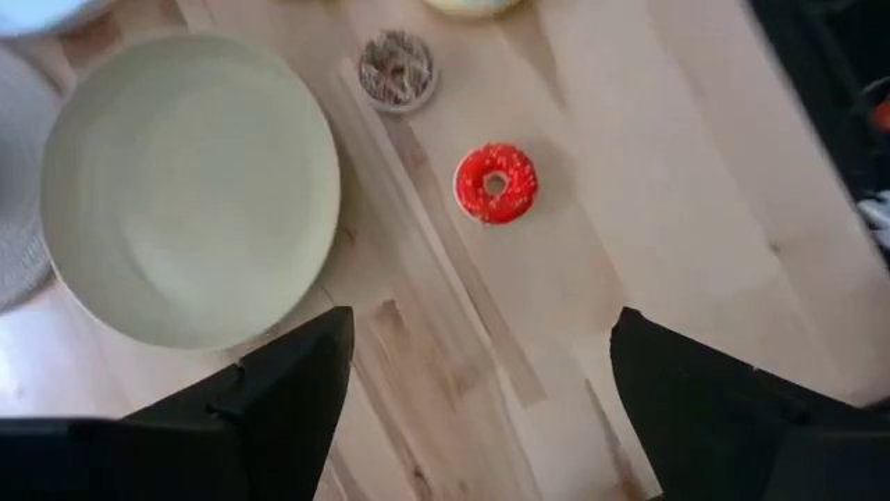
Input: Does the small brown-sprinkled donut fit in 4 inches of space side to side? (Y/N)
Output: Y
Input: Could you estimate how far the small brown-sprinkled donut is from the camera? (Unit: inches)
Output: Around 11.5 inches
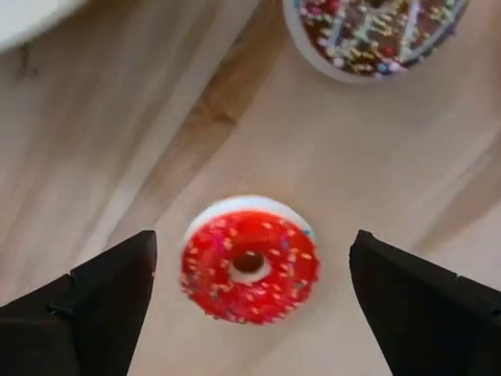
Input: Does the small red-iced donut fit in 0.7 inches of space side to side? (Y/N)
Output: N
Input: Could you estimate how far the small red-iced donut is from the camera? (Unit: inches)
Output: Around 4.6 inches
